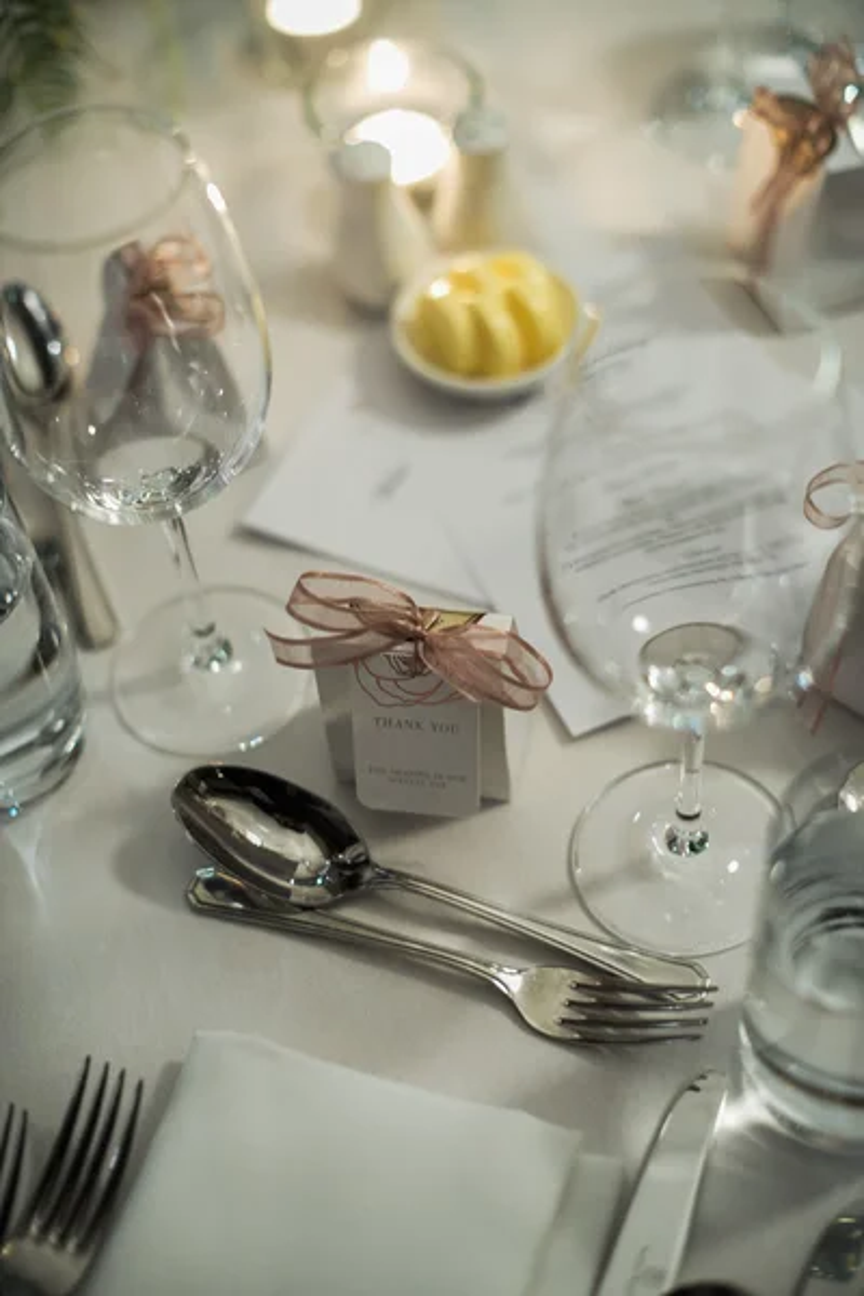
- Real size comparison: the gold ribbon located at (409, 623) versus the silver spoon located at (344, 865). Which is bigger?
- the silver spoon
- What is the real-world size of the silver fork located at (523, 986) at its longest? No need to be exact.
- about 16 centimetres
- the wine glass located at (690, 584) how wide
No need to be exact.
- about 10 centimetres
